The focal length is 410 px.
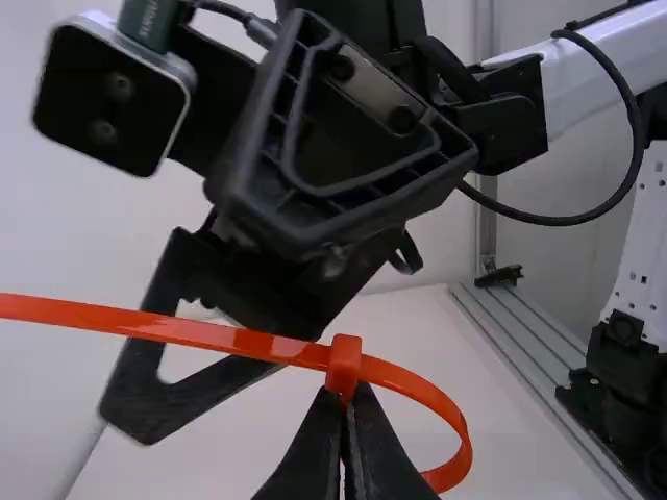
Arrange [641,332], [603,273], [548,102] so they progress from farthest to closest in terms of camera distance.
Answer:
1. [603,273]
2. [641,332]
3. [548,102]

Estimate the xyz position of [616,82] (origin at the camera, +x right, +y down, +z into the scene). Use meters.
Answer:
(0.177, -0.111, 0.261)

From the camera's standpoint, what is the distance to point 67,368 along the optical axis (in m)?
0.62

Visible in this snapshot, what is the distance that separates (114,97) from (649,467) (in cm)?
56.8

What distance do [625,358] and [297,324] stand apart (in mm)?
408

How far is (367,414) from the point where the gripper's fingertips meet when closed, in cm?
2.2

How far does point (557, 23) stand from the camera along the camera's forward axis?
2.620 feet

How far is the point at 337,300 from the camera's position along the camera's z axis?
15.3 centimetres

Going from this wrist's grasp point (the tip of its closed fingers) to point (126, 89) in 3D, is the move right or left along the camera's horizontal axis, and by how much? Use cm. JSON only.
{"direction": "left", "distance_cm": 7.2}

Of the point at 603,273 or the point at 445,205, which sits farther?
the point at 603,273

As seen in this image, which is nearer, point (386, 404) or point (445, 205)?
point (386, 404)

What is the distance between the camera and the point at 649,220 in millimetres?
374

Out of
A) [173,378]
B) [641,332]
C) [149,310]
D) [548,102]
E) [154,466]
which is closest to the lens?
[149,310]

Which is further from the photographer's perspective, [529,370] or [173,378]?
[173,378]

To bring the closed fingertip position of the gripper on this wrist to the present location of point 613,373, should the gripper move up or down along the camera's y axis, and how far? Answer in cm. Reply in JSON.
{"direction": "down", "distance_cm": 9.1}

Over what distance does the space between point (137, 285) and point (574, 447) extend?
0.85 meters

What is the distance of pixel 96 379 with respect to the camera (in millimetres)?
685

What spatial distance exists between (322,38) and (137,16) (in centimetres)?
6.5

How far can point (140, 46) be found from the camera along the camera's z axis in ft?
0.44

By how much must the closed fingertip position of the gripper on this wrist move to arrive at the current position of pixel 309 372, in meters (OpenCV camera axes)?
(-0.061, 0.178, 0.634)

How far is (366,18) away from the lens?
7.47 inches

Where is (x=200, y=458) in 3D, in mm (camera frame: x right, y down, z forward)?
(-202, 291, 574)

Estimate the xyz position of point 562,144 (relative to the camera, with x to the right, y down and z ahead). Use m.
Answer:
(0.501, -0.250, 0.920)

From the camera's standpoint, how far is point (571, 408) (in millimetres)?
526

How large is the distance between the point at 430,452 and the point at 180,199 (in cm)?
67.7

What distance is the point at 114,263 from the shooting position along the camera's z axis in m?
0.83

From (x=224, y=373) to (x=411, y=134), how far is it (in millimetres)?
84
